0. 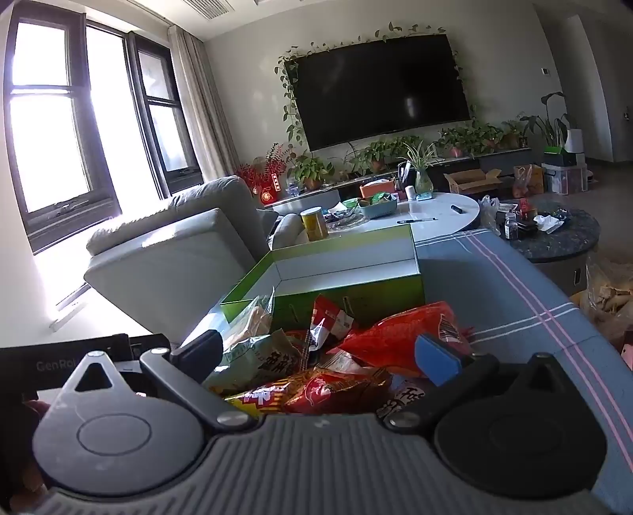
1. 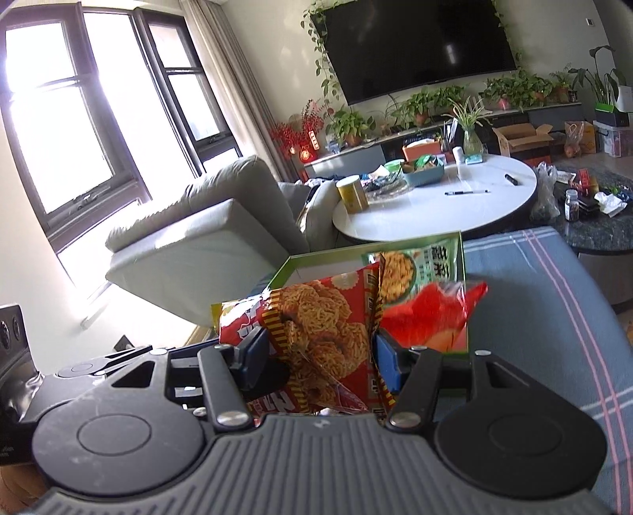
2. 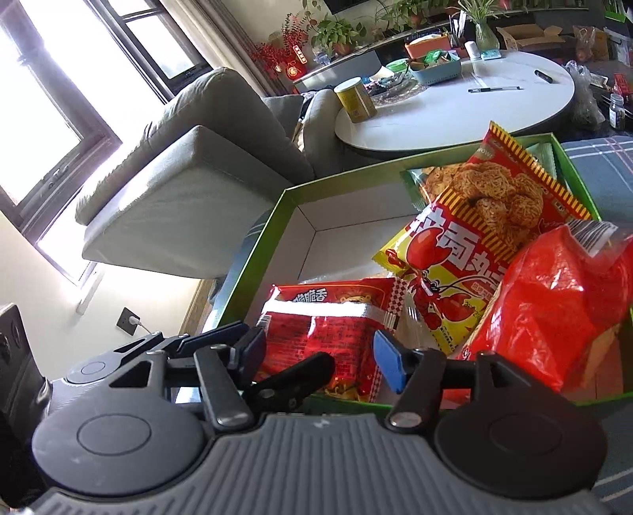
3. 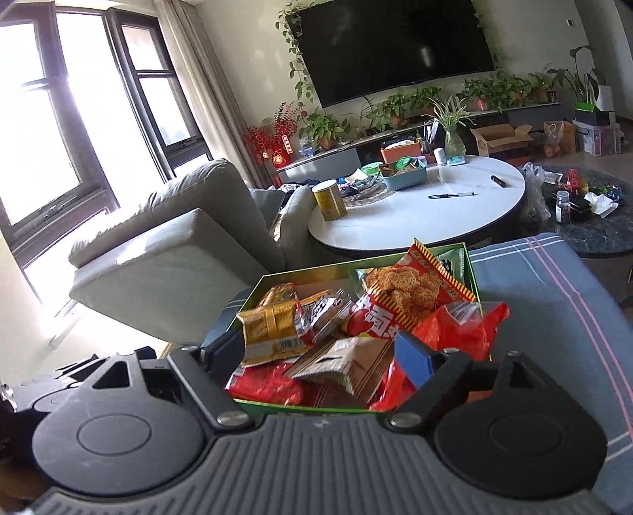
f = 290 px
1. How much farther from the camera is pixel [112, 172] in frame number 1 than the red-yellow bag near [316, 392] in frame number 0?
1020 millimeters
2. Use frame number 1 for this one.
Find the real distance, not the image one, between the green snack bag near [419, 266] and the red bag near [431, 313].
Around 134 millimeters
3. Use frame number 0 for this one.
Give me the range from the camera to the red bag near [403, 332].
Around 244 millimeters
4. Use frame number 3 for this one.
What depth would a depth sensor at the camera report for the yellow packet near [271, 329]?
Around 290 millimeters
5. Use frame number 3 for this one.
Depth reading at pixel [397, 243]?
Around 690 millimeters
